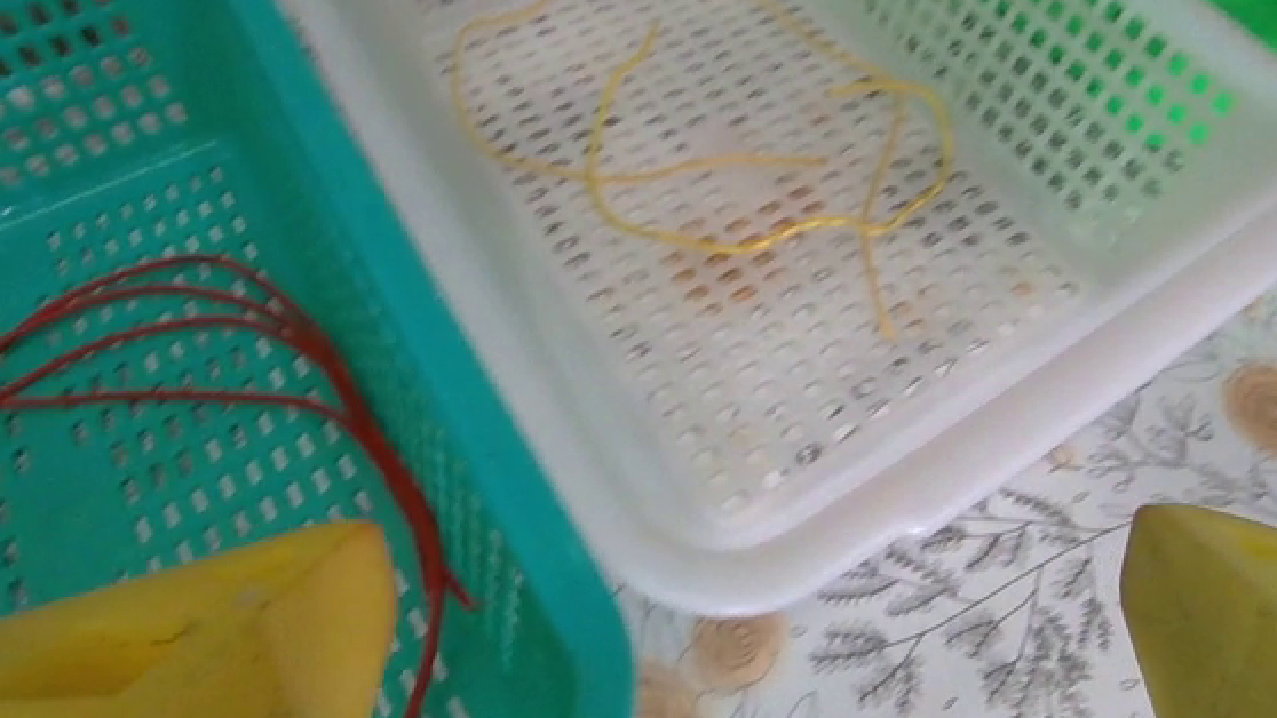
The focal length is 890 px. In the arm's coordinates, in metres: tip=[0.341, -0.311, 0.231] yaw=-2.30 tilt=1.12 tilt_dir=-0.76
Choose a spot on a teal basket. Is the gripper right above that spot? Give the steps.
Teal basket: pixel (170, 126)
Going straight down, the gripper lands: below the picture
Gap right in the picture ≈ -0.231 m
Gap up in the picture ≈ 0.233 m
Picture right, in the arm's axes = (cos(yaw), sin(yaw)) = (cos(-2.30), sin(-2.30)) = (-0.666, -0.746)
Picture up, in the arm's axes = (-sin(yaw), cos(yaw)) = (0.746, -0.666)
Move = gap right × picture right + gap up × picture up = -0.231 × (-0.666, -0.746) + 0.233 × (0.746, -0.666) = (0.328, 0.017) m
Goal = tip + move = (0.341, -0.311) + (0.328, 0.017) = (0.669, -0.294) m
Distance to move = √(0.328² + 0.017²) = 0.328 m
Lined up (within 0.02 m)? 0.328 ≥ 0.02, so no
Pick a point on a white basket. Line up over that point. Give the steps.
White basket: pixel (735, 437)
Going straight down, the gripper lands: below the picture
Gap right in the picture ≈ 0.006 m
Gap up in the picture ≈ 0.107 m
Picture right, in the arm's axes = (cos(yaw), sin(yaw)) = (cos(-2.30), sin(-2.30)) = (-0.666, -0.746)
Picture up, in the arm's axes = (-sin(yaw), cos(yaw)) = (0.746, -0.666)
Move = gap right × picture right + gap up × picture up = 0.006 × (-0.666, -0.746) + 0.107 × (0.746, -0.666) = (0.076, -0.076) m
Goal = tip + move = (0.341, -0.311) + (0.076, -0.076) = (0.417, -0.387) m
Distance to move = √(0.076² + (-0.076)²) = 0.107 m
Lined up to begin with (within 0.02 m)? 0.107 ≥ 0.02, so no
